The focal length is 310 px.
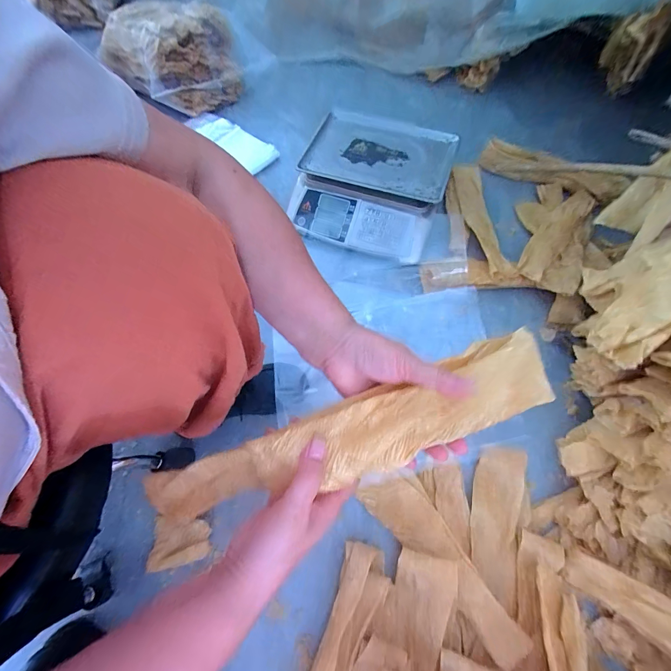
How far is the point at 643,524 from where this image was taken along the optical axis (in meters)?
0.440

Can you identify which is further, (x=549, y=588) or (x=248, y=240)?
(x=549, y=588)

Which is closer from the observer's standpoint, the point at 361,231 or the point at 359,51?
the point at 361,231

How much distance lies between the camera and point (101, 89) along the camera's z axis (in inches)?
7.16

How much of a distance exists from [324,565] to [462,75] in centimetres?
141.2

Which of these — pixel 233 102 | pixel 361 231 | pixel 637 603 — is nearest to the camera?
pixel 637 603

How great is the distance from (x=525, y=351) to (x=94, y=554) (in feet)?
2.204

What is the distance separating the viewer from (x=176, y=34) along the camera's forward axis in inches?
34.70

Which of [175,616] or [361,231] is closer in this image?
[175,616]

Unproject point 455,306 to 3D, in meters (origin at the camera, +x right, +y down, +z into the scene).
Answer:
(0.247, -0.061, 0.646)

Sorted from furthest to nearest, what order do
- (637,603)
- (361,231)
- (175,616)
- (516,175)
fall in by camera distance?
1. (516,175)
2. (361,231)
3. (637,603)
4. (175,616)

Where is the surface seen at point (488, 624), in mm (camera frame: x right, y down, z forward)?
(214, 405, 440)

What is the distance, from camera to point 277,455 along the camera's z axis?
26.4 centimetres

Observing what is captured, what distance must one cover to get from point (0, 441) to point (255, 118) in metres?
1.161

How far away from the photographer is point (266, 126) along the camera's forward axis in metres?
0.999

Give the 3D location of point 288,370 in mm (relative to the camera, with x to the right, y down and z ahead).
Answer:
(-90, 67, 599)

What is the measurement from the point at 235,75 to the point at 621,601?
1511mm

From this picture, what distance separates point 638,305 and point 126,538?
33.82 inches

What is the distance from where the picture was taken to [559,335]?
652 millimetres

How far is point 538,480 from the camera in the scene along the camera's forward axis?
52.0 centimetres

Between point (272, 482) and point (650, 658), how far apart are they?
59.7cm

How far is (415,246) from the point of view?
27.53 inches

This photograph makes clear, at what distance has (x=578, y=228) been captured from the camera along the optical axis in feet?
2.332
